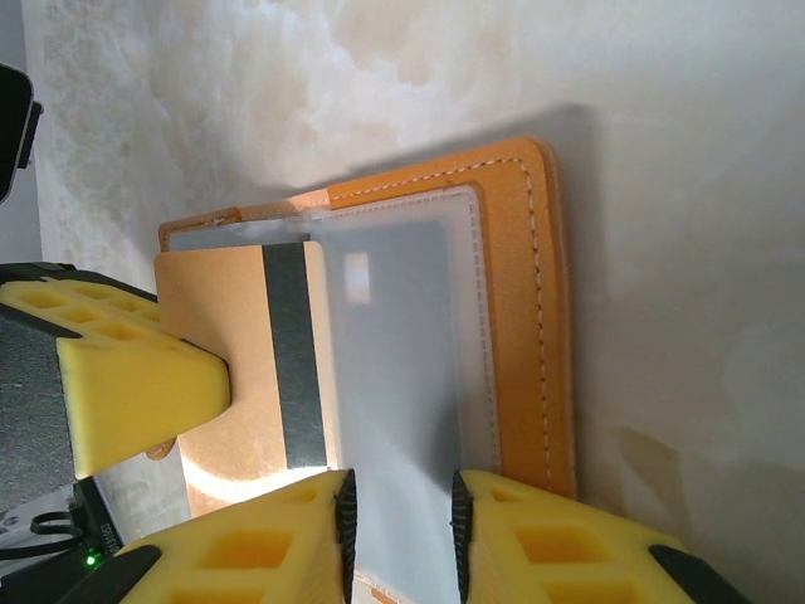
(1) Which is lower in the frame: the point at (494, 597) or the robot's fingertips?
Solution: the point at (494, 597)
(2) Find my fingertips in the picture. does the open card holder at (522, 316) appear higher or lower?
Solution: higher
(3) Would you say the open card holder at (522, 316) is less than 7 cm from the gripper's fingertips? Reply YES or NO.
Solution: YES
